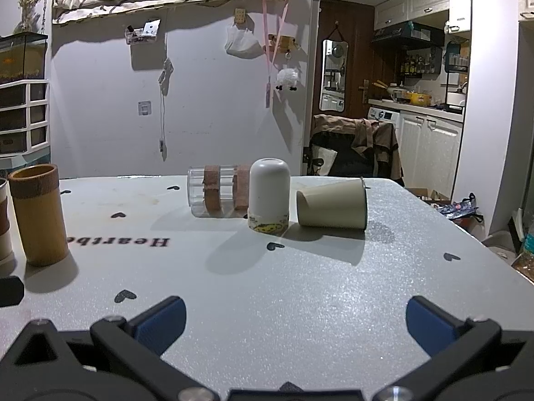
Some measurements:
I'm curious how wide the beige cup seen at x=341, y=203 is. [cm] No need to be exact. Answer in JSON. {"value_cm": 7}
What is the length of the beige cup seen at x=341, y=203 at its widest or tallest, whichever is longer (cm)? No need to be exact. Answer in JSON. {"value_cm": 10}
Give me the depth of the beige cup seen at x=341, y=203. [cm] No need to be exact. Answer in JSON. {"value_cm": 50}
